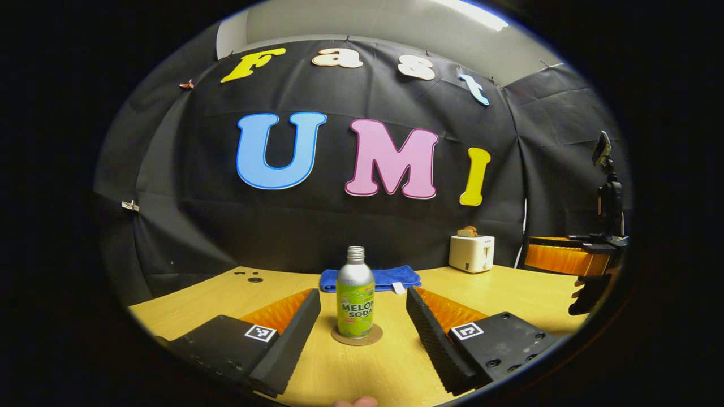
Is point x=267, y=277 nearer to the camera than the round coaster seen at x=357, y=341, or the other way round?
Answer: the round coaster seen at x=357, y=341
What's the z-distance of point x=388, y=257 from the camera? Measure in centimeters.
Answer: 59.1 centimetres
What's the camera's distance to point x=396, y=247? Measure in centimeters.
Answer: 59.8 centimetres
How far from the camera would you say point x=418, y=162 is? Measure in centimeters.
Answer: 59.8 centimetres
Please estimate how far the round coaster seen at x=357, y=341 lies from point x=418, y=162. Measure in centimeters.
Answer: 60.7 centimetres
